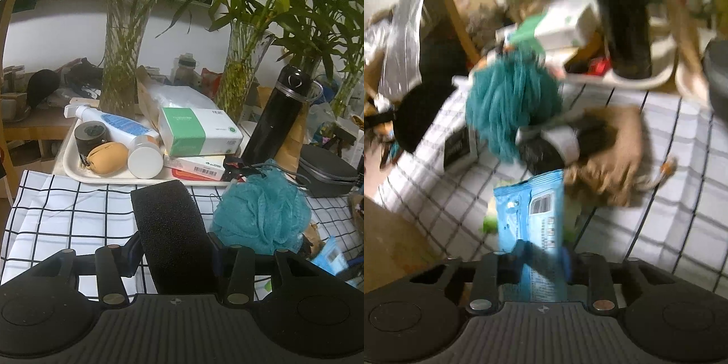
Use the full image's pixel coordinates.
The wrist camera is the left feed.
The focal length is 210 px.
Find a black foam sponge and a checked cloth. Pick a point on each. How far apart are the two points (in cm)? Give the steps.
Black foam sponge: at (166, 215), depth ≈ 13.8 cm
Checked cloth: at (64, 215), depth ≈ 25.8 cm
Difference in the image plane ≈ 14.8 cm
Depth difference = 25.8 - 13.8 = 12.0 cm
Total distance = √(difference in the image plane² + depth difference²) = √(14.8² + 12.0²) = 19.1 cm
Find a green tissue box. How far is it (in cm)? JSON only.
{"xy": [197, 133], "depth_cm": 33.0}
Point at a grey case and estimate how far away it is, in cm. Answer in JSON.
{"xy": [327, 175], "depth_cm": 37.1}
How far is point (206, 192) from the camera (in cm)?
35.8
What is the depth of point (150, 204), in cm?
14.3
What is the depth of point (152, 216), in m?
0.138
